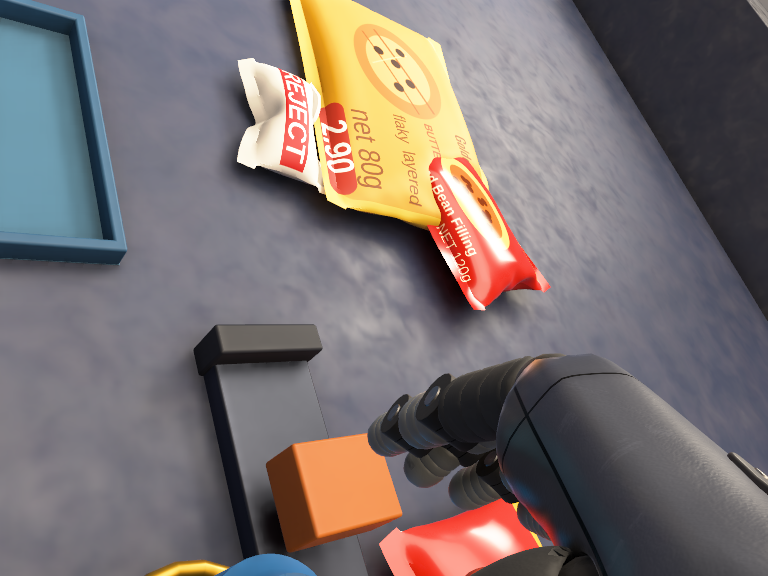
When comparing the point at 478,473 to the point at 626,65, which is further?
the point at 626,65

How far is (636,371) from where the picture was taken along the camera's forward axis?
2.502 ft

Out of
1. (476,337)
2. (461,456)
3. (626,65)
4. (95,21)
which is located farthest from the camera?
(626,65)

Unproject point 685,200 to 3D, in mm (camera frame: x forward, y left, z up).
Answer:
(1197, -546, 158)

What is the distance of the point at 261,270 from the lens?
0.496 meters

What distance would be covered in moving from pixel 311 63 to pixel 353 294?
260 mm

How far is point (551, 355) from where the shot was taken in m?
0.142

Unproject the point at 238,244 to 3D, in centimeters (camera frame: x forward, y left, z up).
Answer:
(49.5, 10.9, 3.3)

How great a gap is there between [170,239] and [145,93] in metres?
0.137

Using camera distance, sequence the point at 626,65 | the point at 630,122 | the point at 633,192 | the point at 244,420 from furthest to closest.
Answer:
1. the point at 626,65
2. the point at 630,122
3. the point at 633,192
4. the point at 244,420

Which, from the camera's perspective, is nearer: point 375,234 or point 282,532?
point 282,532

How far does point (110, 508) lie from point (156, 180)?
23.5 cm

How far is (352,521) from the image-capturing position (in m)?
0.348

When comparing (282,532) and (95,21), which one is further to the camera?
(95,21)

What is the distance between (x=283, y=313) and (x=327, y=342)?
40 millimetres

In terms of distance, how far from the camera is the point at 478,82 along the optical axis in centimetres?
91.3

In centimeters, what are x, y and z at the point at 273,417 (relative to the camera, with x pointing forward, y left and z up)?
(41.4, 6.9, -8.1)

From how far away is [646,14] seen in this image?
1.311 meters

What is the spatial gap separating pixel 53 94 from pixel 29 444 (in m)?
0.252

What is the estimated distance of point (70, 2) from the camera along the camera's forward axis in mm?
519

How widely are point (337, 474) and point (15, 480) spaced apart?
160 millimetres

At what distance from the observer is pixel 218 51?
60.0cm

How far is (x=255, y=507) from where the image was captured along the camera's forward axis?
37.6 cm
